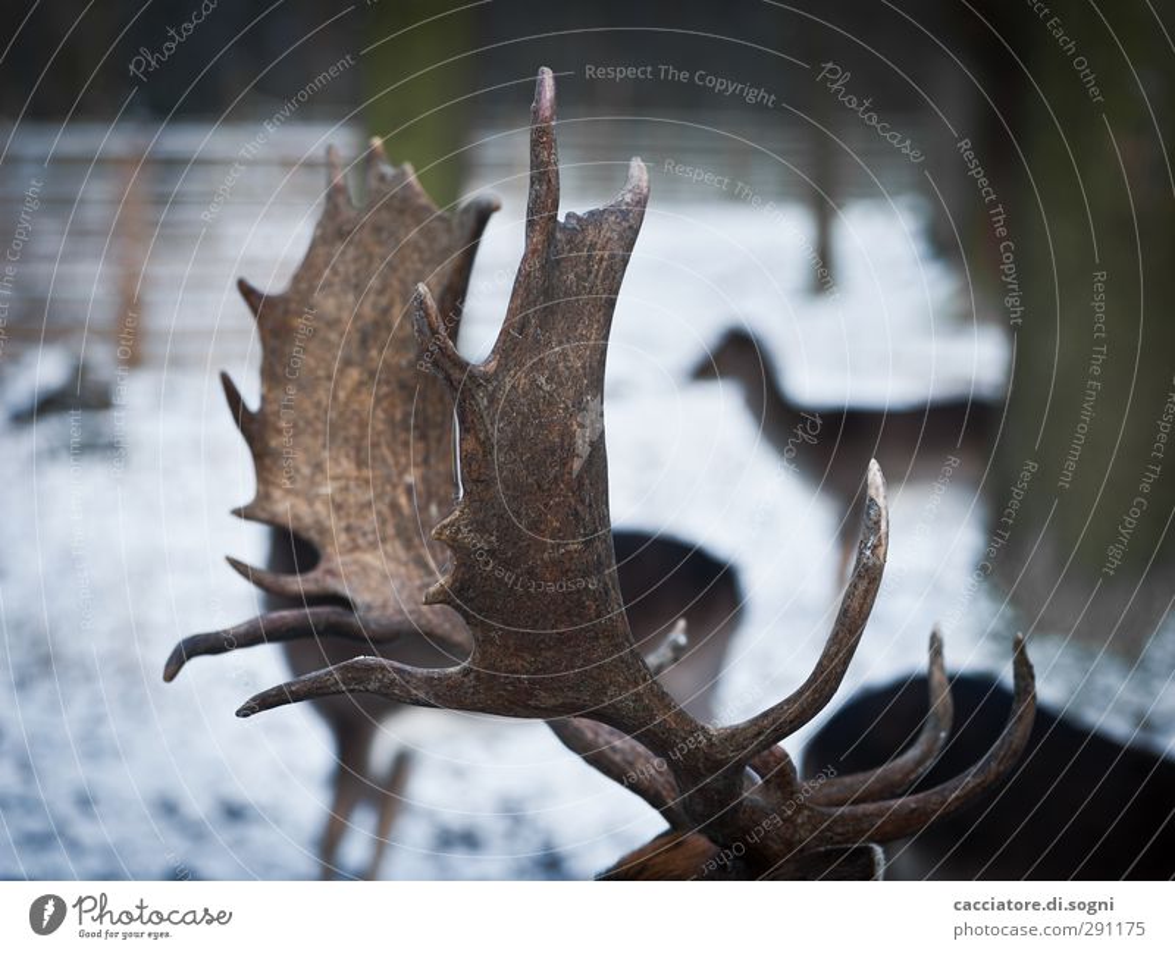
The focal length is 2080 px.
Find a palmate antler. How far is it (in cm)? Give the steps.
Pixel: (579, 599)
Edges: (426, 288), (808, 875)
Size in the image = √((808 - 426)² + (875 - 288)²) = 700 px
Physical size ≈ 50.0 cm
Distance from the camera = focal length · physical size / size in the image = 2080 · 50.0 / 700 = 148.6 cm
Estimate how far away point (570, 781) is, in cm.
209.3
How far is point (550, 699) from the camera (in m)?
1.52
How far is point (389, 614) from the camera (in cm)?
177.6
